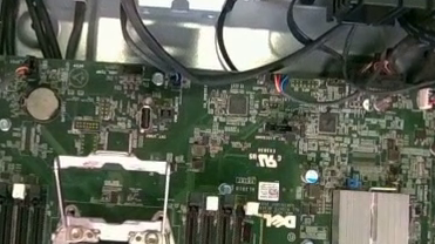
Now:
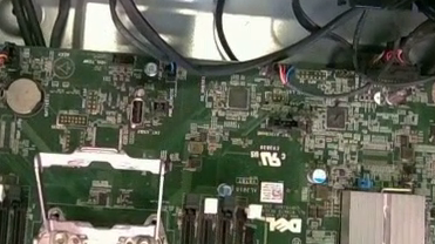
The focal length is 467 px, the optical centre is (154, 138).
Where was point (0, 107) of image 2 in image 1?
[21, 114]
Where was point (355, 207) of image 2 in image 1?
[345, 204]
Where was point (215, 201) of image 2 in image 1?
[216, 199]
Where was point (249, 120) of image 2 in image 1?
[247, 125]
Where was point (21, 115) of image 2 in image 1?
[40, 121]
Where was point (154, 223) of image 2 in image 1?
[160, 219]
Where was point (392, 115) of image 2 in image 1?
[379, 120]
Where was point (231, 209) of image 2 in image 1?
[231, 206]
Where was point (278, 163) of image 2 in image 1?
[274, 164]
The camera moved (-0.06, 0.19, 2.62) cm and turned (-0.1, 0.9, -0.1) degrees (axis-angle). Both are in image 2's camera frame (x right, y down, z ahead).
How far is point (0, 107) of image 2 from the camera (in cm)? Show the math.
Same point in image 1: (21, 114)
Lens distortion: small
With the camera's turn undone = (21, 114) rotated by (0.1, -0.9, 0.1) degrees = (13, 113)
Shift in x = 13 - 0 = 13 px
Pixels from centre = 13 - 154 = -141 px
Depth = (focal length * move right - pixels from centre * move ahead) / shift = (467 * (-0.06) - (-141) * 2.62) / 13 = (-28.02 - (-369.42)) / 13 = 341.4 / 13 = 26.3 cm
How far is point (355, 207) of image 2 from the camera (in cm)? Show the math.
Same point in image 1: (345, 204)
Lens distortion: small
With the camera's turn undone = (345, 204) rotated by (0.1, -0.9, 0.1) degrees = (336, 203)
Shift in x = 336 - 355 = -19 px
Pixels from centre = 336 - 154 = 182 px
Depth = (focal length * move right - pixels from centre * move ahead) / shift = (467 * (-0.06) - 182 * 2.62) / (-19) = (-28.02 - 476.84) / (-19) = -504.86 / (-19) = 26.6 cm
